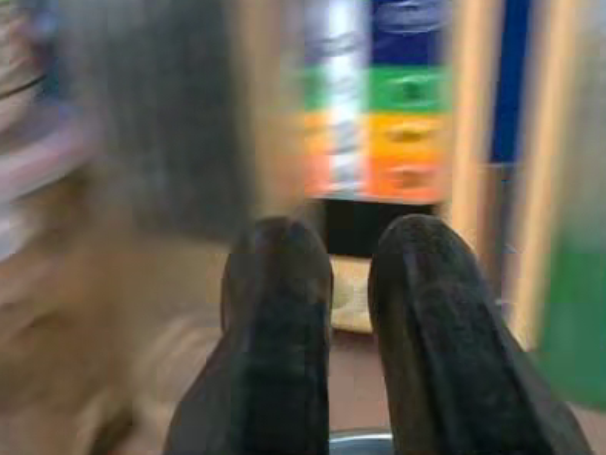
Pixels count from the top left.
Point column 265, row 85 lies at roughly 0.239 metres from the camera.
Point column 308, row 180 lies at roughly 0.283 metres from the camera.
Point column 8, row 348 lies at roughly 0.210 metres from the camera.
